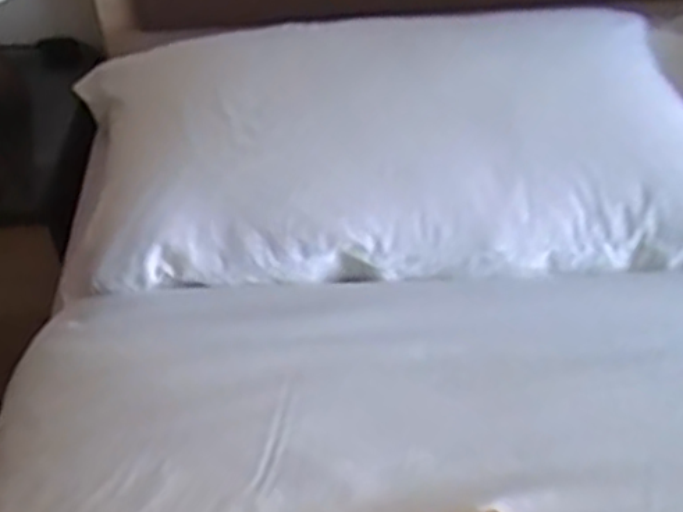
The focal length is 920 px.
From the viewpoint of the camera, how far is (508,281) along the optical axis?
918 millimetres

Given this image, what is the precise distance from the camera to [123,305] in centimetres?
93.4

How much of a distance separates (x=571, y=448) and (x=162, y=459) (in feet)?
1.139

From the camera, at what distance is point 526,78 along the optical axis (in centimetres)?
105.9

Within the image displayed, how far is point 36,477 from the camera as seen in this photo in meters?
0.812

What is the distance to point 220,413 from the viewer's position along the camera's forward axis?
0.829 m

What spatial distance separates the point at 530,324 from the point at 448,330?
0.256 ft

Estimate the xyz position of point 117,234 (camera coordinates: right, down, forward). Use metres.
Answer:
(-0.228, -0.022, 0.930)

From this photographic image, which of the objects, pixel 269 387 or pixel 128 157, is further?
pixel 128 157

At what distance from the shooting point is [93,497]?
76.9 cm

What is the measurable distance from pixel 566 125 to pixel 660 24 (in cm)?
43.5

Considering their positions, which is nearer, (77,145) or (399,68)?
(399,68)

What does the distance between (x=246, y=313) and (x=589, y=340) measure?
0.330 metres

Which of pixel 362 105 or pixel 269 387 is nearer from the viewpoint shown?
pixel 269 387

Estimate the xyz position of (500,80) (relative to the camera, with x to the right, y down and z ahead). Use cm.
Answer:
(18.0, -19.9, 105.3)

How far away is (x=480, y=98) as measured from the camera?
1010mm

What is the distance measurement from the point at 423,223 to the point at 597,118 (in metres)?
0.215

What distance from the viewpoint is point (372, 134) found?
953 mm

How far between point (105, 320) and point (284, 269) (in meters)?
0.191

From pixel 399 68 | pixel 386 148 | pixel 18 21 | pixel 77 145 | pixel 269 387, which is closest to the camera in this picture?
pixel 269 387

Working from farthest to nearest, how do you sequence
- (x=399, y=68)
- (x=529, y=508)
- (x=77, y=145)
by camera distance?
(x=77, y=145), (x=399, y=68), (x=529, y=508)

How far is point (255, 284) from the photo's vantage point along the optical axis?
0.934 meters

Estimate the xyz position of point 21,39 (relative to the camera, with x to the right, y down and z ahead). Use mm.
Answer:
(-526, -355, 1498)
